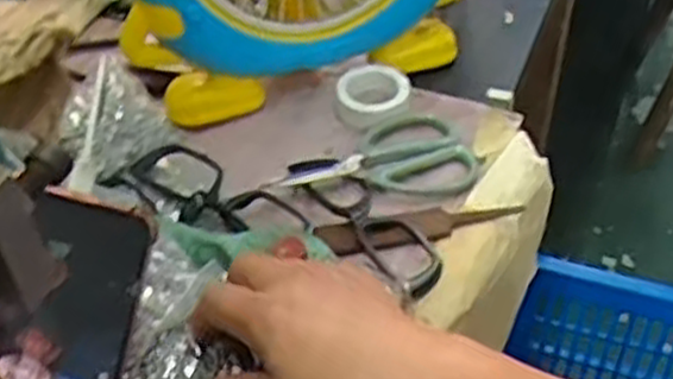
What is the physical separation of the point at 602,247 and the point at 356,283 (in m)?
1.285

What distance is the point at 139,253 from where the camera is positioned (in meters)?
0.432

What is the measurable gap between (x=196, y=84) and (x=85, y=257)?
0.267m

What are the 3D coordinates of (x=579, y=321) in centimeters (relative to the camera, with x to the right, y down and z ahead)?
(28.6, 15.5, 106.6)

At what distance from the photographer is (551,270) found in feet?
3.323

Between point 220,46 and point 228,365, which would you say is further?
point 220,46

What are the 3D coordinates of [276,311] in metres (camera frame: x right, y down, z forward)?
(-0.026, 0.054, 0.405)

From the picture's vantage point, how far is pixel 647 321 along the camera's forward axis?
3.335 feet

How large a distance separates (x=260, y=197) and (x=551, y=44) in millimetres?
654

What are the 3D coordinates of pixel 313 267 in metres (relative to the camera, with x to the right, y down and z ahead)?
(-0.011, 0.037, 0.431)

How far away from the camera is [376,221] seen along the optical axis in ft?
1.949

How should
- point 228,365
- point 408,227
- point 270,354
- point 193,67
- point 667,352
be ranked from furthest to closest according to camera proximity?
point 667,352 > point 193,67 > point 408,227 > point 228,365 > point 270,354

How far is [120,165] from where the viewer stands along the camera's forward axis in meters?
0.630

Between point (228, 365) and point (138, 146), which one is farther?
point (138, 146)

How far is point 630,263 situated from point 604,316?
58.5 cm

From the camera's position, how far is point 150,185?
2.009 feet

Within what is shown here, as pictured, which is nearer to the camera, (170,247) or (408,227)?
(170,247)

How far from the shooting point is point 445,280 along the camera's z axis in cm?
56.6

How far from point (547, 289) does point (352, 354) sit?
0.712 m

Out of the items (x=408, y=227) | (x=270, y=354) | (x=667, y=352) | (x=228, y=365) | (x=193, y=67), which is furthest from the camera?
(x=667, y=352)

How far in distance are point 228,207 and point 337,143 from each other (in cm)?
11.2

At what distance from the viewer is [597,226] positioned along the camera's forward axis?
1626 mm

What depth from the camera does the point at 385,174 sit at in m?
0.624
